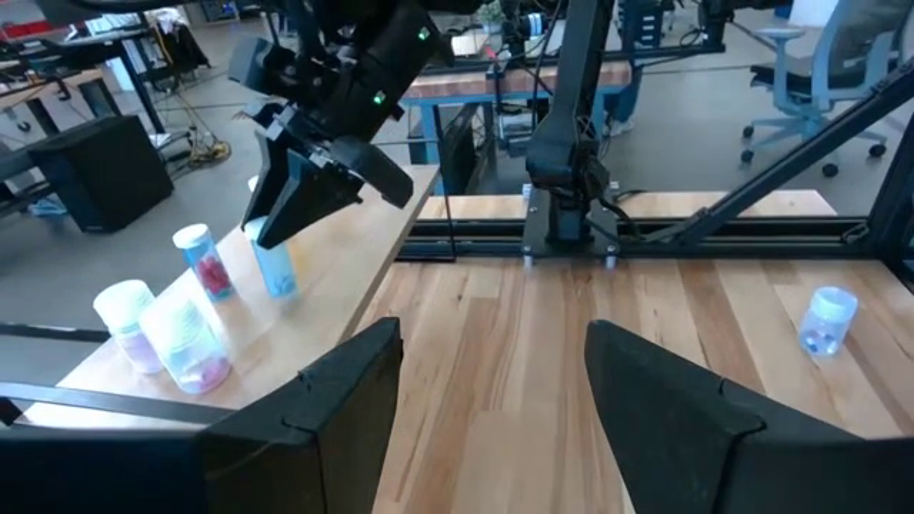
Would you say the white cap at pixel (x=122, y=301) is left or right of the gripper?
left
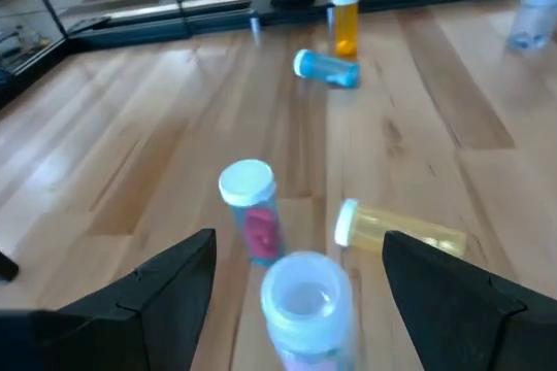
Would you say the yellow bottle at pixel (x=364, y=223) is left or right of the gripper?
right
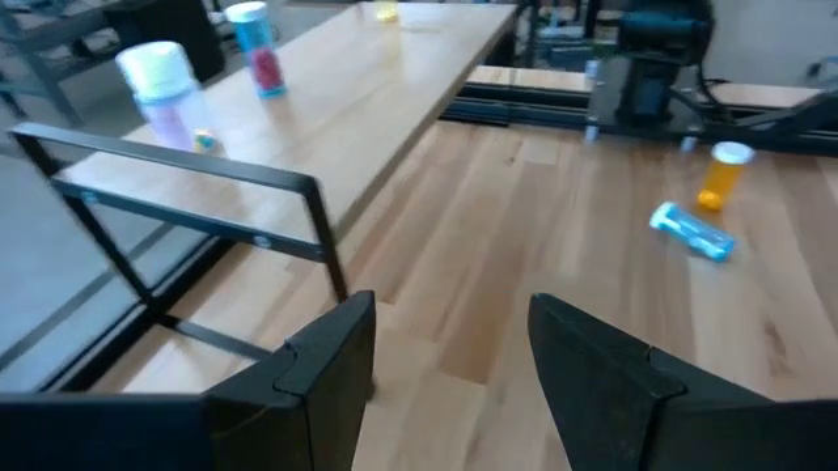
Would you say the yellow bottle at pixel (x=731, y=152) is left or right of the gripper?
right
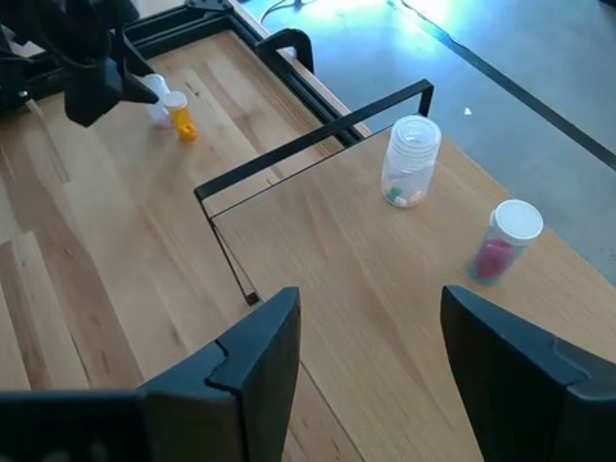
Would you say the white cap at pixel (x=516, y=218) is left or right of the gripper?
right
